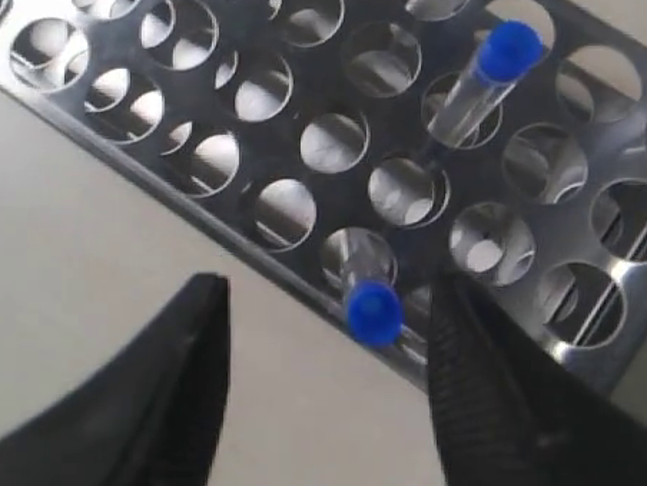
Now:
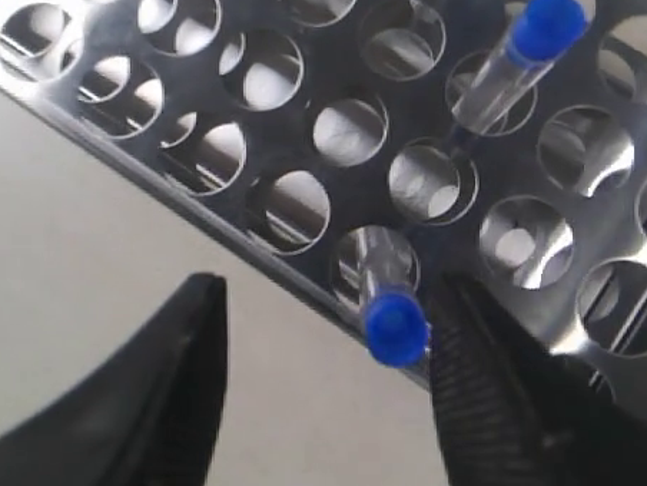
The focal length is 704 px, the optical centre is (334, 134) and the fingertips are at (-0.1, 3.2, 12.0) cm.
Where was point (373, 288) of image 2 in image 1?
[355, 281]
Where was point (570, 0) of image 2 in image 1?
[528, 29]
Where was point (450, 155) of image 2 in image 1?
[425, 168]
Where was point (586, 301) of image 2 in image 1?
[552, 305]
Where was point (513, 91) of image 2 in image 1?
[480, 108]
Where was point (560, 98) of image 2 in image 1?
[523, 116]
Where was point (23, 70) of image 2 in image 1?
[28, 80]
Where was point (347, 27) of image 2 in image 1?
[332, 48]
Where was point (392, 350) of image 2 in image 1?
[371, 332]
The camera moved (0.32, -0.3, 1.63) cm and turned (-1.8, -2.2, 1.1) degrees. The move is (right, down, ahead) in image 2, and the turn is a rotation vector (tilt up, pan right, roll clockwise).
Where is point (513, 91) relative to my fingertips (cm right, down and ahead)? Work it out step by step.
In image 1: (480, 108)
Lens distortion: small
Without the rotation = (480, 108) rotated by (1.8, 2.2, -1.1) degrees = (508, 82)
Parallax in y = 82 - 91 = -9 px, too small to triangulate
Depth by eye ~ 16.6 cm
Right of the camera = (x - centre x) * depth / focal length = (513 - 334) * 16.6 / 704 = 4.2 cm
Down from the camera = (y - centre y) * depth / focal length = (91 - 134) * 16.6 / 704 = -1.0 cm
From the fingertips = (right, down, depth) - fingertips = (4.2, -1.0, 16.6) - (-0.1, 3.2, 12.0) = (4.3, -4.2, 4.6) cm
If I closed now, would that point be between the fingertips? no
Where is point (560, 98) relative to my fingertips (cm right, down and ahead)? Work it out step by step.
In image 1: (523, 116)
Lens distortion: small
Without the rotation = (523, 116) rotated by (1.8, 2.2, -1.1) degrees = (552, 90)
Parallax in x = 552 - 560 = -8 px, too small to triangulate
Depth by eye ~ 17.0 cm
Right of the camera = (x - centre x) * depth / focal length = (560 - 334) * 17.0 / 704 = 5.5 cm
Down from the camera = (y - centre y) * depth / focal length = (98 - 134) * 17.0 / 704 = -0.9 cm
From the fingertips = (right, down, depth) - fingertips = (5.5, -0.9, 17.0) - (-0.1, 3.2, 12.0) = (5.6, -4.1, 5.0) cm
If I closed now, would that point be between the fingertips? no
